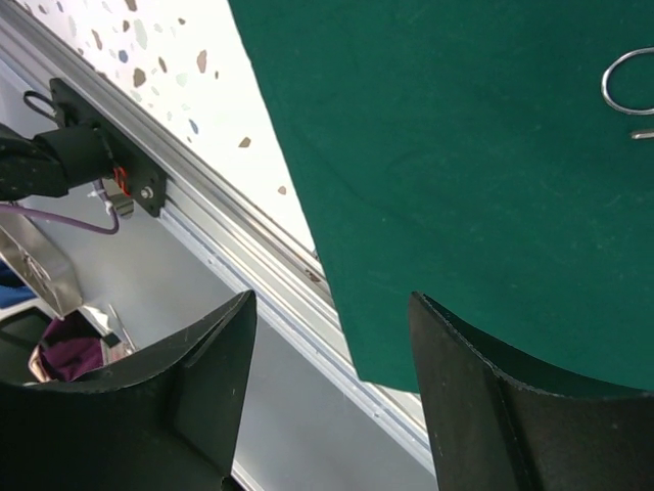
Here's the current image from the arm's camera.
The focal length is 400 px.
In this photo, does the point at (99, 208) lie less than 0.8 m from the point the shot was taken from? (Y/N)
Y

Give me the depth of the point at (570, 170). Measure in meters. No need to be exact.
Roughly 0.20 m

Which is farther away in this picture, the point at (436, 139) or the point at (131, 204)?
The point at (131, 204)

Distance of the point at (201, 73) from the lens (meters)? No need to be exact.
Roughly 0.33 m

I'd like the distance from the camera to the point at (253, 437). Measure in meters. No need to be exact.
Roughly 0.61 m

